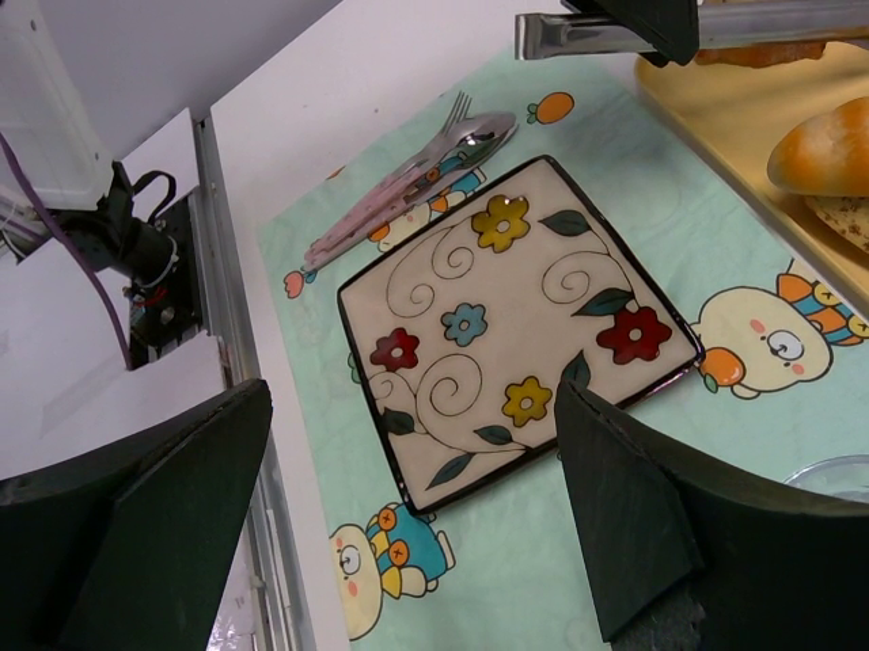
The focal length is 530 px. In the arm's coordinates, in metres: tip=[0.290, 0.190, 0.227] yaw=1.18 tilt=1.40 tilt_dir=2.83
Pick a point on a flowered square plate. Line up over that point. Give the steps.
Flowered square plate: at (518, 294)
Going straight down, the gripper lands at: (572, 514)
Error right in the image: about -0.019 m
Error up in the image: about 0.153 m
Image right, in the arm's axes = (cos(yaw), sin(yaw)) = (cos(1.18), sin(1.18)) = (0.381, 0.925)
Image up, in the arm's axes = (-sin(yaw), cos(yaw)) = (-0.925, 0.381)
Move = error right * image right + error up * image up = -0.019 * (0.381, 0.925) + 0.153 * (-0.925, 0.381) = (-0.149, 0.041) m
Target = tip + move = (0.290, 0.190) + (-0.149, 0.041) = (0.141, 0.231) m
Length of the move = sqrt((-0.149)^2 + 0.041^2) = 0.155 m
Lined up before moving (within 0.02 m)? 0.155 >= 0.02, so no
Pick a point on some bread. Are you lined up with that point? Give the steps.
Bread: at (822, 159)
Going straight down, the gripper lands at: (572, 514)
Error right in the image: about 0.167 m
Error up in the image: about 0.162 m
Image right, in the arm's axes = (cos(yaw), sin(yaw)) = (cos(1.18), sin(1.18)) = (0.381, 0.925)
Image up, in the arm's axes = (-sin(yaw), cos(yaw)) = (-0.925, 0.381)
Move = error right * image right + error up * image up = 0.167 * (0.381, 0.925) + 0.162 * (-0.925, 0.381) = (-0.086, 0.216) m
Target = tip + move = (0.290, 0.190) + (-0.086, 0.216) = (0.204, 0.406) m
Length of the move = sqrt((-0.086)^2 + 0.216^2) = 0.232 m
Lined up (within 0.02 m)? 0.232 >= 0.02, so no
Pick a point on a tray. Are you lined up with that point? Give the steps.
Tray: at (731, 111)
Going straight down, the gripper lands at: (572, 514)
Error right in the image: about 0.148 m
Error up in the image: about 0.263 m
Image right, in the arm's axes = (cos(yaw), sin(yaw)) = (cos(1.18), sin(1.18)) = (0.381, 0.925)
Image up, in the arm's axes = (-sin(yaw), cos(yaw)) = (-0.925, 0.381)
Move = error right * image right + error up * image up = 0.148 * (0.381, 0.925) + 0.263 * (-0.925, 0.381) = (-0.187, 0.237) m
Target = tip + move = (0.290, 0.190) + (-0.187, 0.237) = (0.103, 0.427) m
Length of the move = sqrt((-0.187)^2 + 0.237^2) = 0.302 m
Lined up (within 0.02 m)? 0.302 >= 0.02, so no
